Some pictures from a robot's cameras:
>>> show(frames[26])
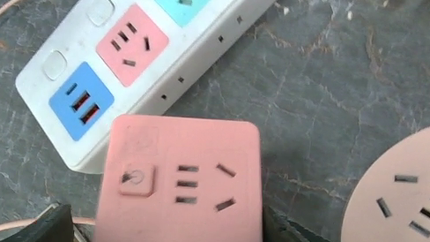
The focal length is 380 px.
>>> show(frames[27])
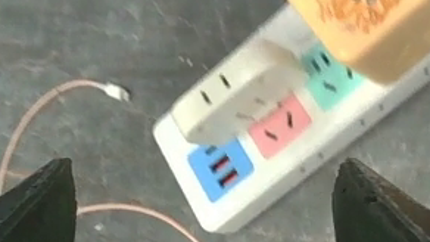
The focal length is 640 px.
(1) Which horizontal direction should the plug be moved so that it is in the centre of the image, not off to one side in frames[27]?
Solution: left
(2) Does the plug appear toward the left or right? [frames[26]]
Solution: left
